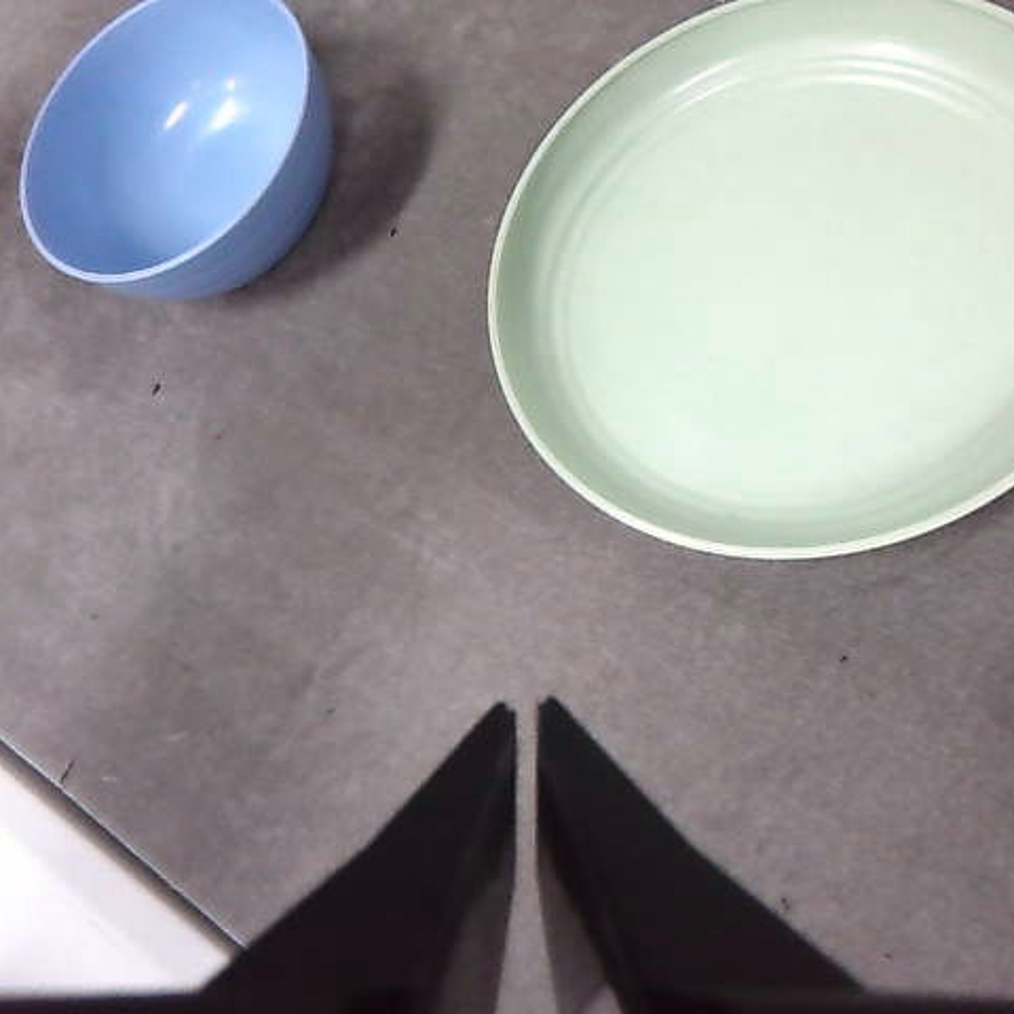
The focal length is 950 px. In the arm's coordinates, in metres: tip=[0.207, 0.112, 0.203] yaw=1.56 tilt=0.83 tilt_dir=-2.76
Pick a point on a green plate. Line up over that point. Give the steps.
Green plate: pixel (822, 269)
Where the gripper would land: (755, 820)
Offset right in the image ≈ 0.037 m
Offset up in the image ≈ 0.174 m
Image right, in the arm's axes = (cos(yaw), sin(yaw)) = (cos(1.56), sin(1.56)) = (0.011, 1.000)
Image up, in the arm's axes = (-sin(yaw), cos(yaw)) = (-1.000, 0.011)
Move = offset right × image right + offset up × image up = 0.037 × (0.011, 1.000) + 0.174 × (-1.000, 0.011) = (-0.174, 0.039) m
Goal = tip + move = (0.207, 0.112) + (-0.174, 0.039) = (0.033, 0.151) m
Length of the move = √((-0.174)² + 0.039²) = 0.178 m
Lined up already (within 0.02 m)? 0.178 ≥ 0.02, so no
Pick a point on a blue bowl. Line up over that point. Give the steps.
Blue bowl: pixel (178, 148)
Where the gripper would land: (755, 820)
Offset right in the image ≈ -0.228 m
Offset up in the image ≈ 0.287 m
Image right, in the arm's axes = (cos(yaw), sin(yaw)) = (cos(1.56), sin(1.56)) = (0.011, 1.000)
Image up, in the arm's axes = (-sin(yaw), cos(yaw)) = (-1.000, 0.011)
Move = offset right × image right + offset up × image up = -0.228 × (0.011, 1.000) + 0.287 × (-1.000, 0.011) = (-0.290, -0.225) m
Goal = tip + move = (0.207, 0.112) + (-0.290, -0.225) = (-0.083, -0.113) m
Length of the move = √((-0.290)² + (-0.225)²) = 0.367 m
Lined up already (within 0.02 m)? 0.367 ≥ 0.02, so no
